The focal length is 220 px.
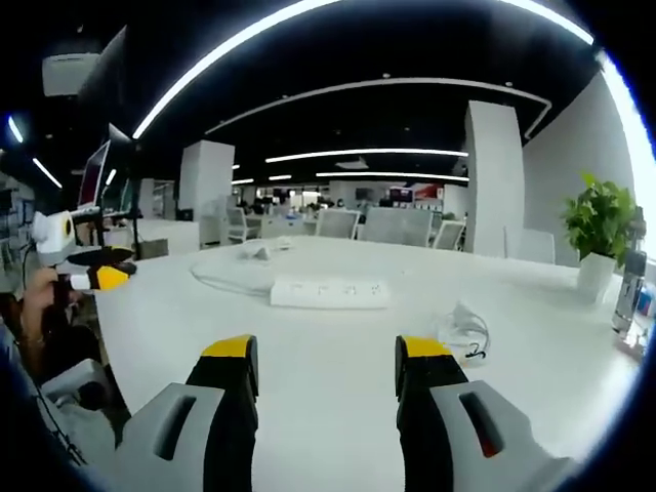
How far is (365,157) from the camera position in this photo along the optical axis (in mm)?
4326

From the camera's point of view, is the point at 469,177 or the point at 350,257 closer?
the point at 350,257

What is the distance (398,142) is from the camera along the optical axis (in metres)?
3.706

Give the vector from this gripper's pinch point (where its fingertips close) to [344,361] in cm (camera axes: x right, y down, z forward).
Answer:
(1.0, 7.3, 9.1)

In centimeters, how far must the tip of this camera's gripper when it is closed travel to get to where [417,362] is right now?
5.8

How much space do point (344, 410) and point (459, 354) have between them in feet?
0.538

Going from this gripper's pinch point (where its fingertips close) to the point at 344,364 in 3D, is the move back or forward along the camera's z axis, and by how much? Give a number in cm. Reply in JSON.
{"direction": "forward", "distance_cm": 8.6}

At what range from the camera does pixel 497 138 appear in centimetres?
160.7

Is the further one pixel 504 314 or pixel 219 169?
pixel 219 169

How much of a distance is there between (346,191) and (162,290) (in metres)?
4.522

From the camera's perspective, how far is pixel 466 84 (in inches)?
59.33

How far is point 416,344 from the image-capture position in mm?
90

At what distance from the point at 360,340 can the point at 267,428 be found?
16.8 centimetres

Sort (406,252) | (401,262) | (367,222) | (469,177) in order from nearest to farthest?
(401,262), (406,252), (367,222), (469,177)

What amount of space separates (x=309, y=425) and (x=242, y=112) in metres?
4.086

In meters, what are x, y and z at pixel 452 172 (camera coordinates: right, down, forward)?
(2.601, -1.500, 3.759)

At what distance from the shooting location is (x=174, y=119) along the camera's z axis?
9.493 feet

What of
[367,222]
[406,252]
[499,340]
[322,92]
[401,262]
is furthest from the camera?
[322,92]

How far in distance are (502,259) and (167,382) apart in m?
1.242

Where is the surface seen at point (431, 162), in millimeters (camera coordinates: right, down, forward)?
(2165, -1714, 3888)

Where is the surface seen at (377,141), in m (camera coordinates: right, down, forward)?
(1.027, -2.051, 3.887)

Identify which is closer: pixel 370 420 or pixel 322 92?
pixel 370 420

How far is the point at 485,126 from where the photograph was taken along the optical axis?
1655 mm

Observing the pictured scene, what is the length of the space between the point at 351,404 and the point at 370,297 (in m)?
0.204

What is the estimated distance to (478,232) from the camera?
1.940 metres

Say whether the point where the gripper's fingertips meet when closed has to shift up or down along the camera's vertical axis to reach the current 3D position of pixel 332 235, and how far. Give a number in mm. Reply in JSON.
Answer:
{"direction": "up", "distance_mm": 154}

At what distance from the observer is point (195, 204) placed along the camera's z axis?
4.090 meters
